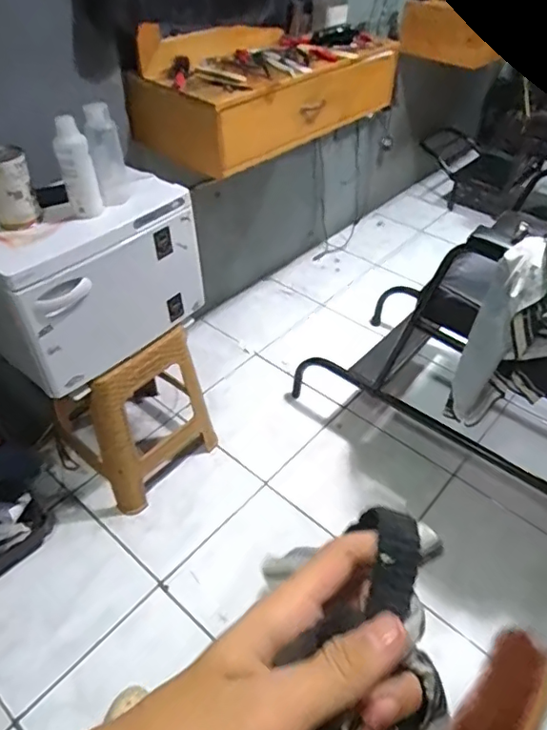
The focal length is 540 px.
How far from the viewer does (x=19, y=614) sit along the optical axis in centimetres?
136.8

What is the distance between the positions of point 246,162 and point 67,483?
105.1 centimetres

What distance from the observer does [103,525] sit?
143.0 centimetres

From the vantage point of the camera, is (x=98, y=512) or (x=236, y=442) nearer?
(x=98, y=512)

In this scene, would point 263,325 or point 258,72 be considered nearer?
point 258,72

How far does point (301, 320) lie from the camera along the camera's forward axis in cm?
211.1

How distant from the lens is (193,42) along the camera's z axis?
1488mm

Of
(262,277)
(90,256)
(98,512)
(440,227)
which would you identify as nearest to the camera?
(90,256)

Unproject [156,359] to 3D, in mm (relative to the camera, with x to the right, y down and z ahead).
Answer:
(-289, -13, 1328)

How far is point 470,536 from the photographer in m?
1.55

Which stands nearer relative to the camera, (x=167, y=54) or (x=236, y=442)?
(x=167, y=54)

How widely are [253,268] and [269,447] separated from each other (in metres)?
1.02

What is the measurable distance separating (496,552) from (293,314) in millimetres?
1103

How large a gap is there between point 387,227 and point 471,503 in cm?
159.7

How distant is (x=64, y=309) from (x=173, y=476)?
0.69 m

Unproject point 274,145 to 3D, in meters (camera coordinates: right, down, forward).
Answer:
(0.004, -0.594, 1.450)

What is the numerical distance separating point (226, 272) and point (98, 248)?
4.246 ft

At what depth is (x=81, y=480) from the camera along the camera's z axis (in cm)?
155.5

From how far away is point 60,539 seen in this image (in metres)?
1.44

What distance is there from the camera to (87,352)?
1173mm

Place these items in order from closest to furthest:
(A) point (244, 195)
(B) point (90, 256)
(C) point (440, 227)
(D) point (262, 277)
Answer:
(B) point (90, 256) → (A) point (244, 195) → (D) point (262, 277) → (C) point (440, 227)

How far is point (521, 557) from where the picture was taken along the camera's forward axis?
1465mm

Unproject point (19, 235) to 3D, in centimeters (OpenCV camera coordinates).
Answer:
(-50.4, -25.6, 106.4)
